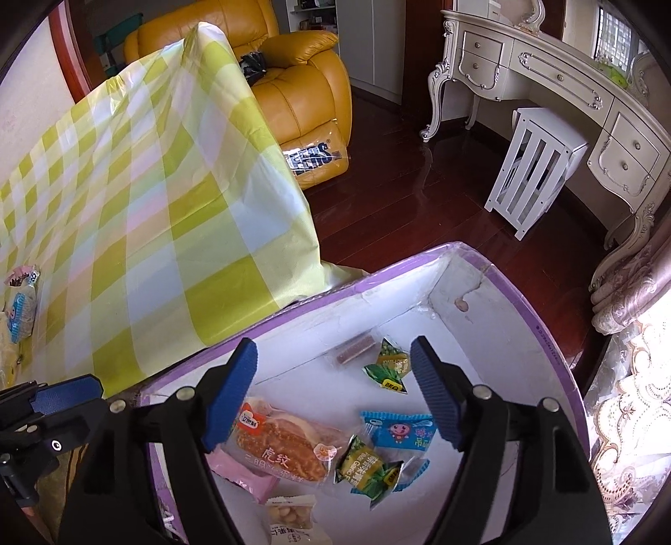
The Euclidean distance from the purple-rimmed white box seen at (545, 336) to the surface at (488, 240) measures 89 cm.
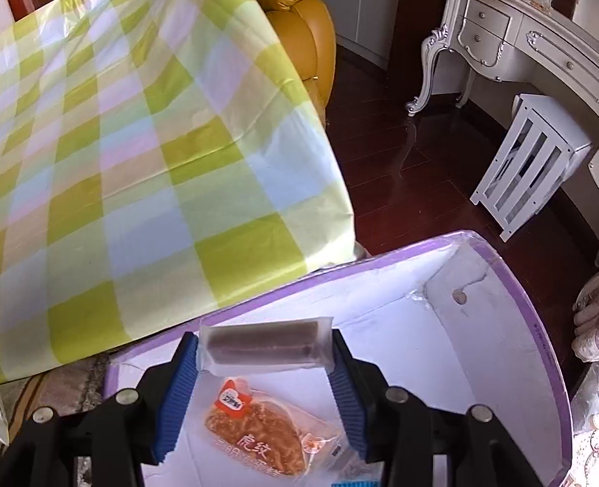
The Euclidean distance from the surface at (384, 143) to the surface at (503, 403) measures 114 cm.
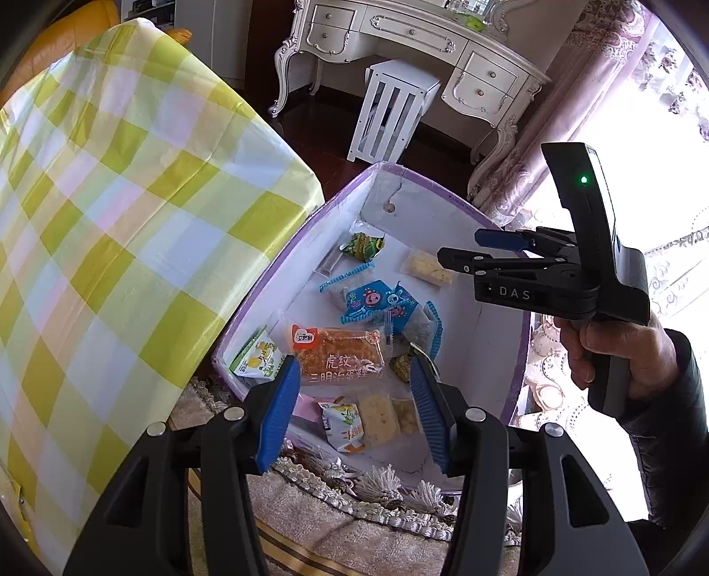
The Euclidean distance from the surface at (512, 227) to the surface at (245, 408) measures 134 cm.
